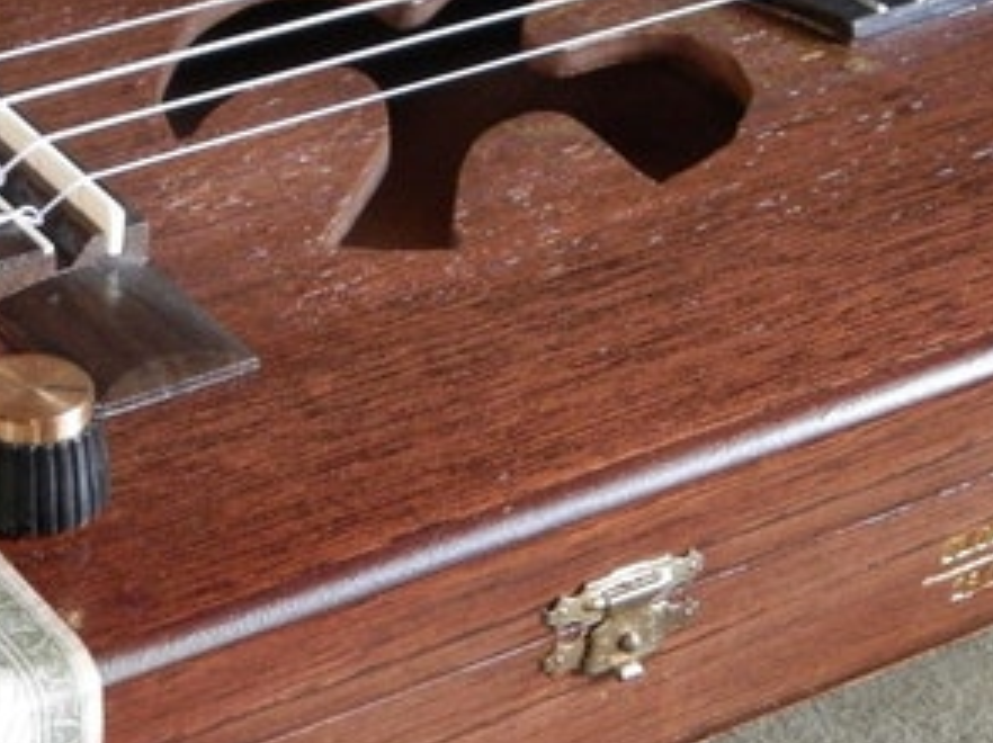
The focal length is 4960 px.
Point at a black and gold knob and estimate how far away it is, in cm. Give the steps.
Pixel: (32, 447)
Endpoints: (28, 356), (32, 535)
Span in pixels = √((32 − 28)² + (535 − 356)²) = 179 px
Real span ≈ 2.0 cm
Depth = focal length × real span / span in pixels = 4960 × 2.0 / 179 = 55.4 cm
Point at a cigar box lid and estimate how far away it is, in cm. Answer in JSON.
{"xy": [373, 427], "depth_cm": 57.7}
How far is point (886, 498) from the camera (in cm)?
60.4
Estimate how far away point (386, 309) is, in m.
0.60
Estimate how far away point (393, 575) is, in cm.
56.1
